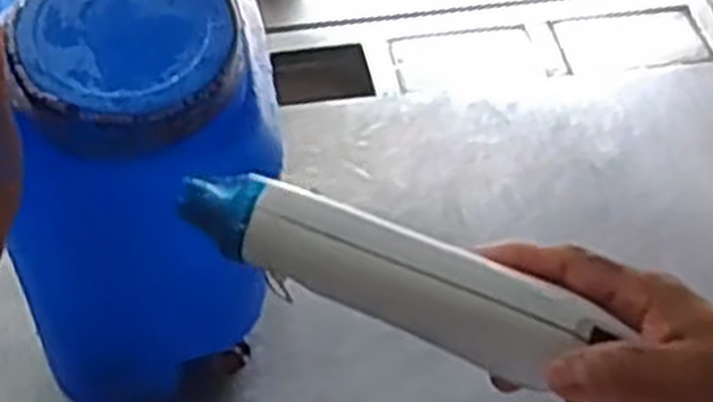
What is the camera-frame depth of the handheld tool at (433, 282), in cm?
46.3
